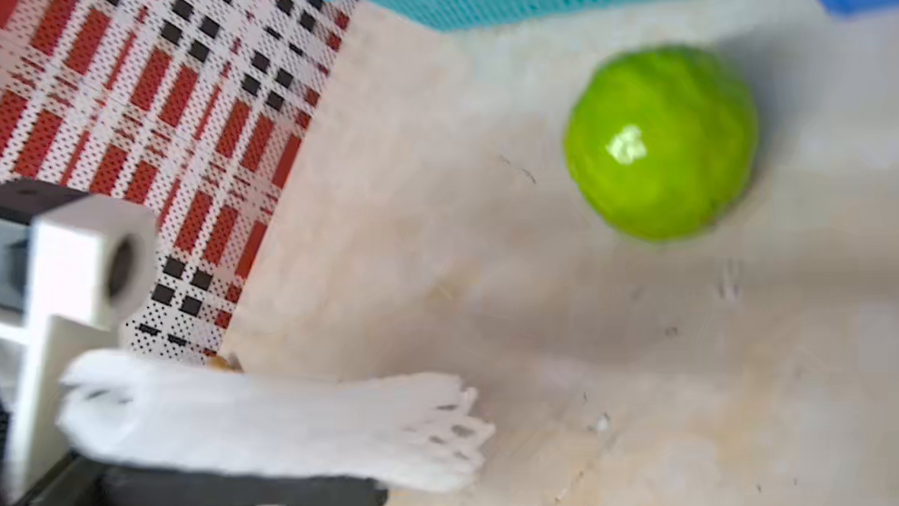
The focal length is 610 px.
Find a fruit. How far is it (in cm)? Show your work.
Location: (663, 121)
Endpoints: (595, 72), (729, 206)
Span in the image = √((729 - 595)² + (206 - 72)²) = 190 px
True span ≈ 7.2 cm
Distance from the camera = focal length · true span / span in the image = 610 · 7.2 / 190 = 23.1 cm
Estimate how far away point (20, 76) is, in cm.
60.7
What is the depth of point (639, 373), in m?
0.264
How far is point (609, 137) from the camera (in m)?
0.242
